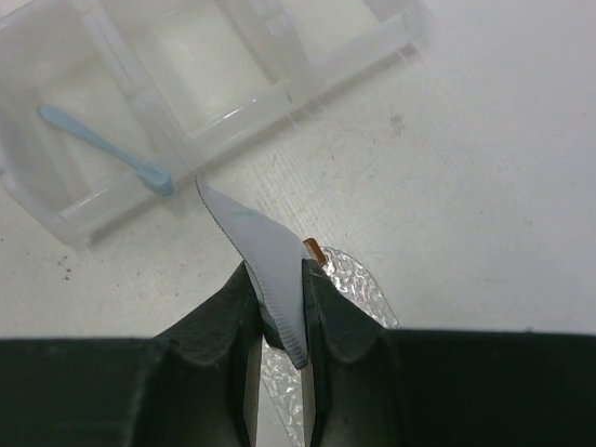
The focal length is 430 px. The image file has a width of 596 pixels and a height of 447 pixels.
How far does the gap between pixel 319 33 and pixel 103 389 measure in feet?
1.411

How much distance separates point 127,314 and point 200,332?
12.25 inches

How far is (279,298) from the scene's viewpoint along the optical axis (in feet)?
0.371

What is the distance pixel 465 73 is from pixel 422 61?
1.62 inches

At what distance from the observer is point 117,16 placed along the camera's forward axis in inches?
15.24

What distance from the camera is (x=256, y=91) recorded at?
39.9 cm

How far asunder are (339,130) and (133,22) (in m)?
0.227

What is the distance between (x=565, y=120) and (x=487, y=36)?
4.21 inches

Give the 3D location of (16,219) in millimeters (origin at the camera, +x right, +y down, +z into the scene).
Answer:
(-260, -4, 386)

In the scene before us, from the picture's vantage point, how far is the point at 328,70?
36.1 cm

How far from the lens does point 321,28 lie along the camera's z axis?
0.412 m

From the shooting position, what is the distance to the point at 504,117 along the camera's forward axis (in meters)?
0.383

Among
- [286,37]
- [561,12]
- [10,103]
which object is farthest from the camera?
[561,12]

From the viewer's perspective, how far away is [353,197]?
37.3cm

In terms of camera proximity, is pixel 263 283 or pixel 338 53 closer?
pixel 263 283

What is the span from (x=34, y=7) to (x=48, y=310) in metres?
0.255

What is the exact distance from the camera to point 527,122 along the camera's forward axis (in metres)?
0.380

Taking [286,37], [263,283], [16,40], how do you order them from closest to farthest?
[263,283]
[286,37]
[16,40]

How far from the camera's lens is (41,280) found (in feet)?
1.217

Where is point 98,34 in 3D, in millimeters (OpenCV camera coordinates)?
(-160, -152, 334)

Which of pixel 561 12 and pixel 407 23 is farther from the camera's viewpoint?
pixel 561 12

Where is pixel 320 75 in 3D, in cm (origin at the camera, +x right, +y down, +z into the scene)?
(1.9, -12.6, 36.0)

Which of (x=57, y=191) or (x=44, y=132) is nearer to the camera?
(x=57, y=191)
